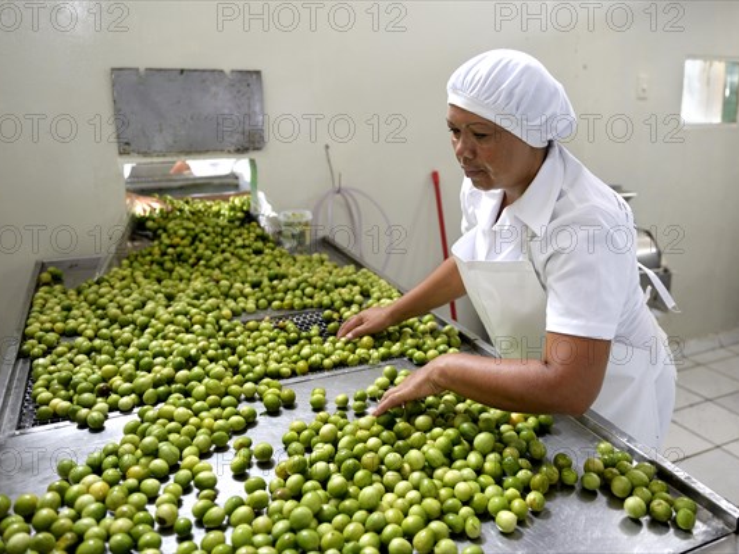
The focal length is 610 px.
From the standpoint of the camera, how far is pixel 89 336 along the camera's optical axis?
2257 mm

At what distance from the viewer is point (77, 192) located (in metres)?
3.32

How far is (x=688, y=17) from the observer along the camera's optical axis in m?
4.83

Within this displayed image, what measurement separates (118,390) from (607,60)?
165 inches

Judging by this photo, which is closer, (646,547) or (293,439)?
(646,547)

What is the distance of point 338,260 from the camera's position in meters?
3.39

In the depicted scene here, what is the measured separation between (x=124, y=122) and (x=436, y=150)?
2009 mm

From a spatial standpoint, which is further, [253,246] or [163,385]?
[253,246]

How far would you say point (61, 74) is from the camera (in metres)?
3.15

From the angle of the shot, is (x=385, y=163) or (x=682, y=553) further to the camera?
(x=385, y=163)

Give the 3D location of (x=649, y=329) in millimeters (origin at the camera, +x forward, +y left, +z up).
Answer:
(2047, -922, -174)

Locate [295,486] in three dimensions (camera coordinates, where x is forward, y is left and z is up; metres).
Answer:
(1.44, 0.18, -0.50)

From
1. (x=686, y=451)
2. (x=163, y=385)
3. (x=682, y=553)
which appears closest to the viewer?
(x=682, y=553)

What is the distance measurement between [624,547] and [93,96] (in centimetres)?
317

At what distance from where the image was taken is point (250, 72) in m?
3.53

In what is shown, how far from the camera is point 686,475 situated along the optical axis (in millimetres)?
1444

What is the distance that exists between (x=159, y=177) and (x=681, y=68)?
4.08 m

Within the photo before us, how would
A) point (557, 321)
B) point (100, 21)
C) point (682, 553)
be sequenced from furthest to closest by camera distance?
point (100, 21)
point (557, 321)
point (682, 553)

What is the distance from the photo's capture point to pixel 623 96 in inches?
186

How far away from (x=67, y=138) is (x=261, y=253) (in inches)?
47.6

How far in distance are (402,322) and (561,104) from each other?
3.34ft

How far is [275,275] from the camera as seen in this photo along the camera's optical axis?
2.88 m

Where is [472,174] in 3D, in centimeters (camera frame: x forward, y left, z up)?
(175, -29, 29)
